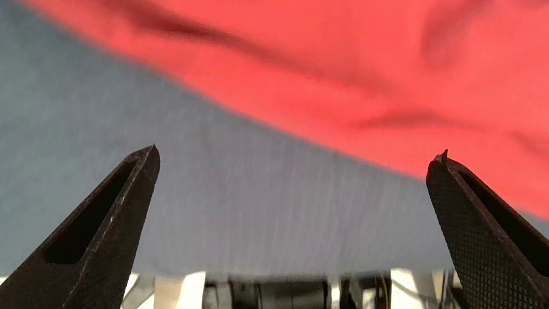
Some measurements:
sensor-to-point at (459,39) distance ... 184 mm
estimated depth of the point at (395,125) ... 194 mm
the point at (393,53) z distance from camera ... 181 mm
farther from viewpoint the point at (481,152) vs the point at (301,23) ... the point at (481,152)
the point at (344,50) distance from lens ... 177 mm
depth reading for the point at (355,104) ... 186 mm
